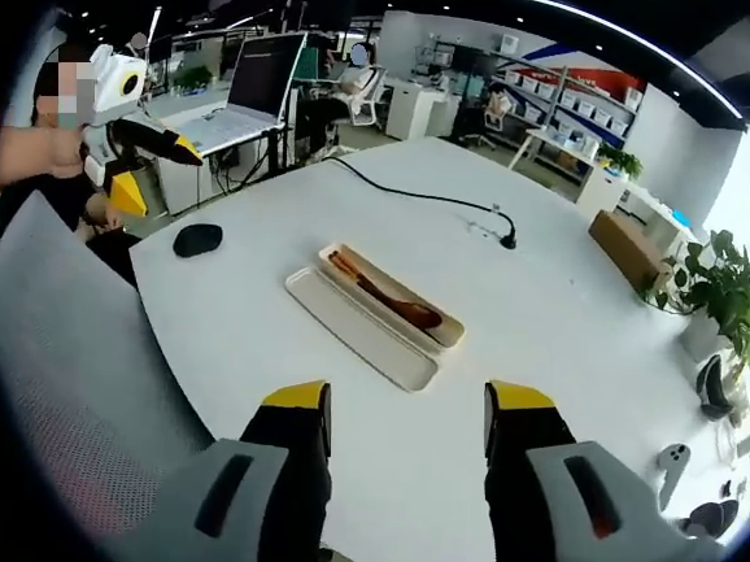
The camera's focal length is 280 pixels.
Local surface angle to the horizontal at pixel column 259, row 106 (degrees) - 74°
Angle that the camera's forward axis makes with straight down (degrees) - 45°
